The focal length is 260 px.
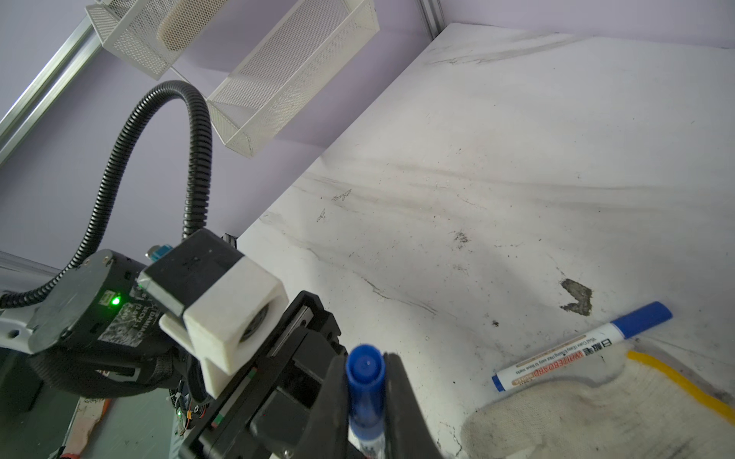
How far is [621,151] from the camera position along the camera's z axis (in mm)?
266

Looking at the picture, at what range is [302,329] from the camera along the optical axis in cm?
16.1

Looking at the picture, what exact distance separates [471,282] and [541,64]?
1.069 feet

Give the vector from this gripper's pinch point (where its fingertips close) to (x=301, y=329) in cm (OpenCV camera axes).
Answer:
(-3.8, 1.3, 6.7)

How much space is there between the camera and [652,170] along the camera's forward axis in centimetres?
24.4

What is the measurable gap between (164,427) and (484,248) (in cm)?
60.2

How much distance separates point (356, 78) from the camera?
60.6cm

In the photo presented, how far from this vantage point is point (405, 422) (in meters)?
0.06

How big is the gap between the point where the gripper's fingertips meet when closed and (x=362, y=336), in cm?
25.4

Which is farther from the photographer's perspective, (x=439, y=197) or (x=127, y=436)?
(x=127, y=436)

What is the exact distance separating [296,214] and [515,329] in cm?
43.9

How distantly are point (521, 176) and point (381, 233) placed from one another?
19.6cm

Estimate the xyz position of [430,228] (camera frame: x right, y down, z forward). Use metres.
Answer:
(0.093, 0.008, 0.352)

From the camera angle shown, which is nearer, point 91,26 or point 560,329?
point 560,329

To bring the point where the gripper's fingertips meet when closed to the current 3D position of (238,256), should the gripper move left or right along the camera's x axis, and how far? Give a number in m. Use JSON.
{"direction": "left", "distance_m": 0.051}

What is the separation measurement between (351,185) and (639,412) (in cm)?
42.9

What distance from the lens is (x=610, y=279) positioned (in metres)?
0.23

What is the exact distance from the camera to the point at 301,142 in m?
0.64

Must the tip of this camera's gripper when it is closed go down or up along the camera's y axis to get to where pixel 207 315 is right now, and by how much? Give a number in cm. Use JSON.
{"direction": "up", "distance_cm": 2.0}

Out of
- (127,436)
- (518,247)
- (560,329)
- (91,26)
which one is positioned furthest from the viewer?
(127,436)

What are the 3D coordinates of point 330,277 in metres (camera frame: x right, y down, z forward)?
(-0.053, 0.083, 0.415)

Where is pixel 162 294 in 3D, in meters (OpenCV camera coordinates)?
(-0.073, 0.024, 0.093)

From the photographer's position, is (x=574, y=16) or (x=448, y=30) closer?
(x=574, y=16)

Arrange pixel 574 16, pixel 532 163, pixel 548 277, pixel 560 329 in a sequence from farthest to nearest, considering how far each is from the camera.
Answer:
pixel 574 16 → pixel 532 163 → pixel 548 277 → pixel 560 329

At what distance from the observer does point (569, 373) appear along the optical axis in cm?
21.1

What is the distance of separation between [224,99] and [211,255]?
1.673 feet

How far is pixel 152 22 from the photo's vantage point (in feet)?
1.08
